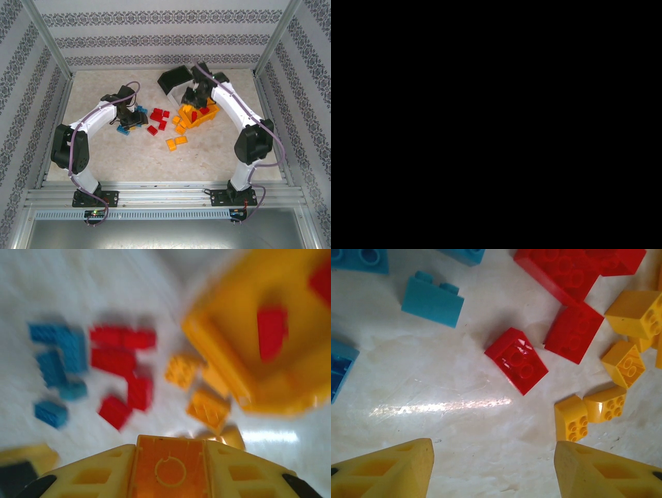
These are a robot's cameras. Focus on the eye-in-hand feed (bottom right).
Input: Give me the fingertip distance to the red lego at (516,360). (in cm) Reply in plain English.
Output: The red lego at (516,360) sits 8.6 cm from the gripper's fingertips.
